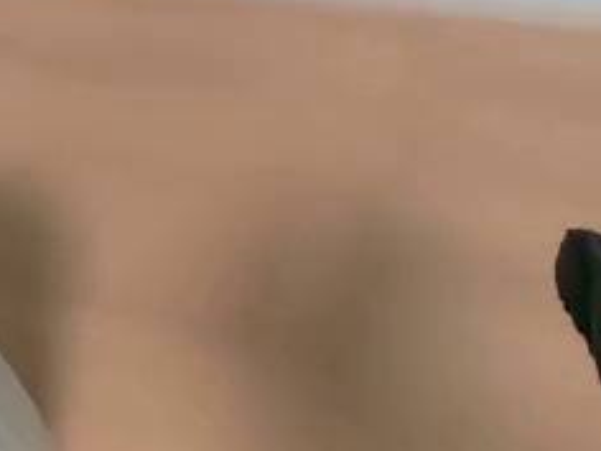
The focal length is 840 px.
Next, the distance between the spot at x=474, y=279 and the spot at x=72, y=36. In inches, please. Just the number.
16.1
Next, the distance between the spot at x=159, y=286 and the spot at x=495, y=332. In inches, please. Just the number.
8.3
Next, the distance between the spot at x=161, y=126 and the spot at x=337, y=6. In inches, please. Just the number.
7.3
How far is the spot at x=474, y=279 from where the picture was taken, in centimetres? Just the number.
54.2
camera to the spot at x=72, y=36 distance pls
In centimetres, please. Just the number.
72.1
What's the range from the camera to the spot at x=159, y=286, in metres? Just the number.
0.542
